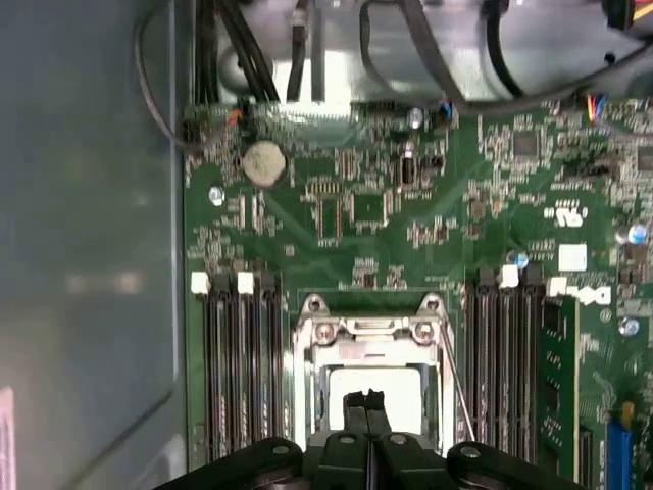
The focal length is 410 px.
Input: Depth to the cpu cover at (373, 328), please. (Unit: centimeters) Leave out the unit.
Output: 18.6
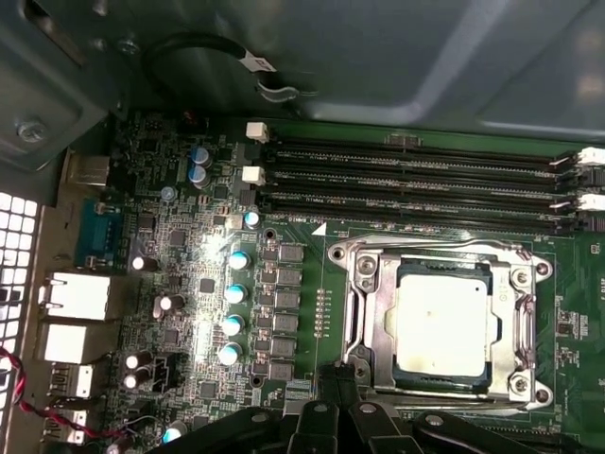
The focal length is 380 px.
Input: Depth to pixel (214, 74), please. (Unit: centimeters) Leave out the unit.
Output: 15.0
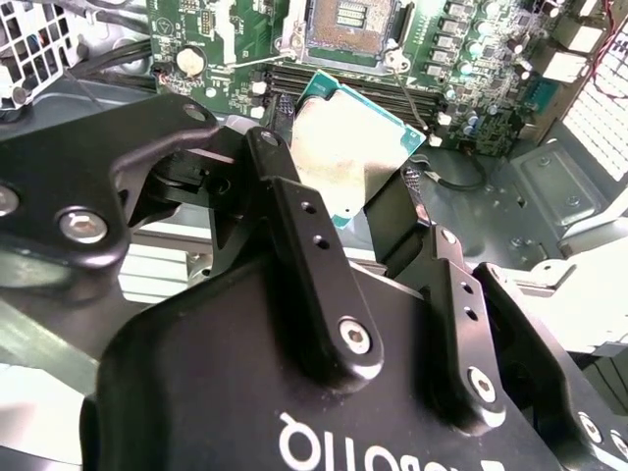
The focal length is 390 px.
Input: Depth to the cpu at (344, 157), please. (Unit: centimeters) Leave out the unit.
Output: 14.9
